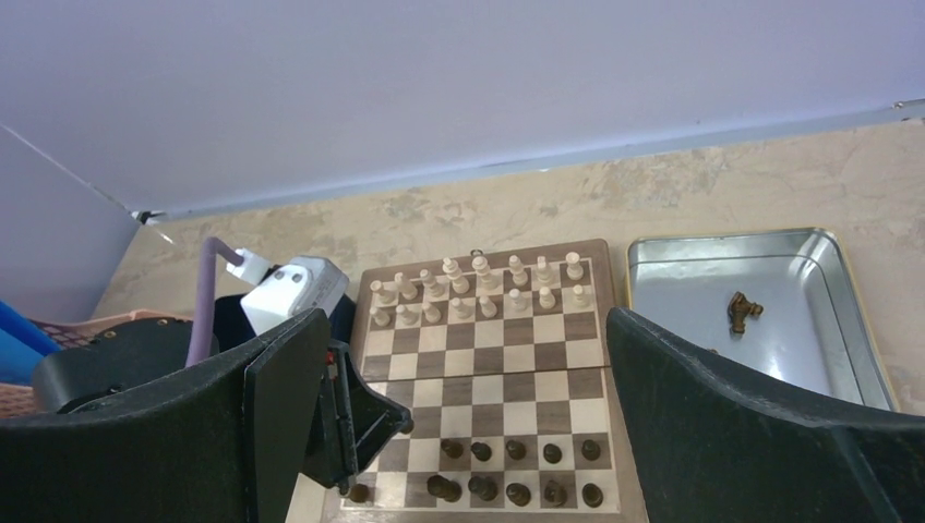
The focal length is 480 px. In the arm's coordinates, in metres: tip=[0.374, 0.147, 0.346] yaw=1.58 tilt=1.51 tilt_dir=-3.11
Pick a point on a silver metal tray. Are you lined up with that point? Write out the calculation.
Silver metal tray: pixel (804, 342)
Going straight down, the gripper lands at: (579, 490)
Gap right in the image ≈ 0.213 m
Gap up in the image ≈ 0.114 m
Image right, in the arm's axes = (cos(yaw), sin(yaw)) = (cos(1.58), sin(1.58)) = (-0.009, 1.000)
Image up, in the arm's axes = (-sin(yaw), cos(yaw)) = (-1.000, -0.009)
Move = gap right * image right + gap up * image up = 0.213 * (-0.009, 1.000) + 0.114 * (-1.000, -0.009) = (-0.116, 0.212) m
New position = tip + move = (0.374, 0.147) + (-0.116, 0.212) = (0.258, 0.359) m
Length of the move = sqrt((-0.116)^2 + 0.212^2) = 0.242 m
Lined up (within 0.02 m)? 0.242 >= 0.02, so no
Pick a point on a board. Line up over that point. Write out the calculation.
Board: pixel (499, 378)
Going straight down, the gripper lands at: (579, 490)
Gap right in the image ≈ -0.063 m
Gap up in the image ≈ 0.104 m
Image right, in the arm's axes = (cos(yaw), sin(yaw)) = (cos(1.58), sin(1.58)) = (-0.009, 1.000)
Image up, in the arm's axes = (-sin(yaw), cos(yaw)) = (-1.000, -0.009)
Move = gap right * image right + gap up * image up = -0.063 * (-0.009, 1.000) + 0.104 * (-1.000, -0.009) = (-0.103, -0.064) m
New position = tip + move = (0.374, 0.147) + (-0.103, -0.064) = (0.271, 0.083) m
Length of the move = sqrt((-0.103)^2 + (-0.064)^2) = 0.121 m
Already lined up (within 0.02 m)? 0.121 >= 0.02, so no
